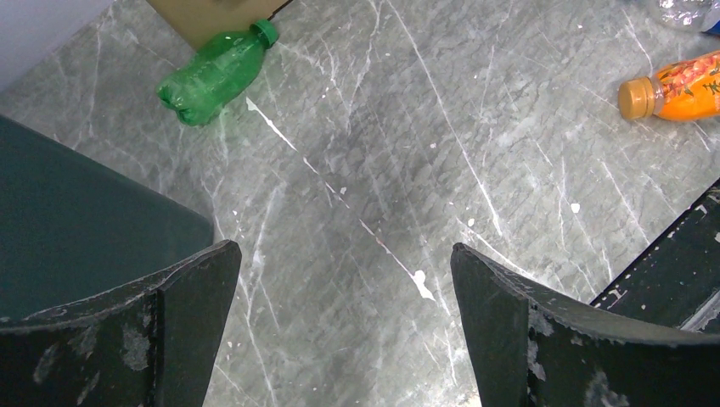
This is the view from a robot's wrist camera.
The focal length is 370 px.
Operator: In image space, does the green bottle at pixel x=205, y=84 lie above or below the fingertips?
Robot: above
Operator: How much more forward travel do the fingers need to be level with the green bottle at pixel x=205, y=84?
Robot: 28.3 centimetres
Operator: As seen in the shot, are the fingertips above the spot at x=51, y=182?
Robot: no
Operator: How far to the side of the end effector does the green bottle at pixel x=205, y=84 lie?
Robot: left 16.9 centimetres
